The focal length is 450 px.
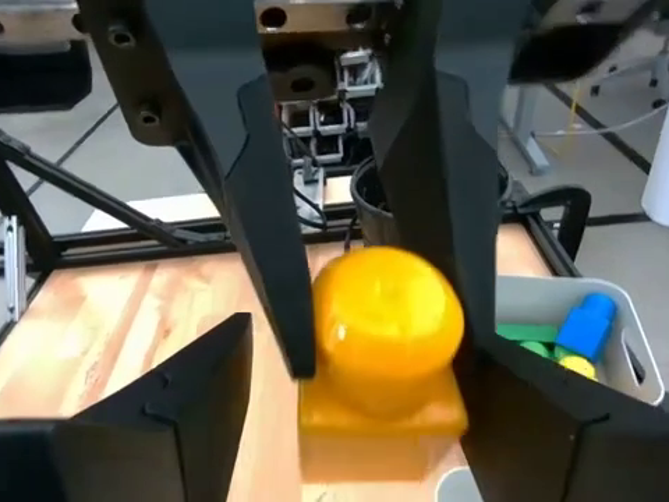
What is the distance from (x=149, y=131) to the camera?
0.361 ft

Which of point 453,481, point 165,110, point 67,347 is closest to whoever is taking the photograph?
point 165,110

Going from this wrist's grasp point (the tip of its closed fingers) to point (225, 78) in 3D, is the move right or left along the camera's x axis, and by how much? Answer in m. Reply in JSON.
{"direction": "left", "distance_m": 0.021}

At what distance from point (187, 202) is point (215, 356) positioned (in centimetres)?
76.3

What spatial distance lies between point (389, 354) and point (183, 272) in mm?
624

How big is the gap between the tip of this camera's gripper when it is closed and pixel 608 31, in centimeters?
11.0

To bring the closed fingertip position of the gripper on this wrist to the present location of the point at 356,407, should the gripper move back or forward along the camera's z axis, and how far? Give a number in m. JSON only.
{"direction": "back", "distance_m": 0.029}

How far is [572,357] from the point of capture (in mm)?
410

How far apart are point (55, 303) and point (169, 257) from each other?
17.5cm

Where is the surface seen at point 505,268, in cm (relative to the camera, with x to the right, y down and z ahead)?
(21.3, 2.2, 58.3)

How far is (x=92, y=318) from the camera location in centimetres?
59.1

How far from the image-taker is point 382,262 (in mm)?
79

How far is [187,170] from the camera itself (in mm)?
2649

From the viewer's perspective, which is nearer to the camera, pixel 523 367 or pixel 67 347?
pixel 523 367

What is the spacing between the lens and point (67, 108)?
11.8 centimetres

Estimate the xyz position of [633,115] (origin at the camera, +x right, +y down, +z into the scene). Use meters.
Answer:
(1.686, -0.770, 2.674)

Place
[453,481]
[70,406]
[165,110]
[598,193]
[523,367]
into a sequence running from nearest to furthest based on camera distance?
[523,367] < [165,110] < [453,481] < [70,406] < [598,193]

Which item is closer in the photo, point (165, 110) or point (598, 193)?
point (165, 110)

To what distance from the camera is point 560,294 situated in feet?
1.497

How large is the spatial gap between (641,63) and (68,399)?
3614 millimetres

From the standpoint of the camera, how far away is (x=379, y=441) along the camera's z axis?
0.085 m

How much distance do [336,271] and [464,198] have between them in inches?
1.07

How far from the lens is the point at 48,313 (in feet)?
1.995

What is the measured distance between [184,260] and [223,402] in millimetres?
632

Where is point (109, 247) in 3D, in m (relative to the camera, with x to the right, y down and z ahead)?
(-0.365, -0.006, 0.701)

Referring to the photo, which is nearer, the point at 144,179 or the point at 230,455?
the point at 230,455

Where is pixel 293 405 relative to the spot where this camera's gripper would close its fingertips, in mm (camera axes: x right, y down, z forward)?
(-45, 139, 349)
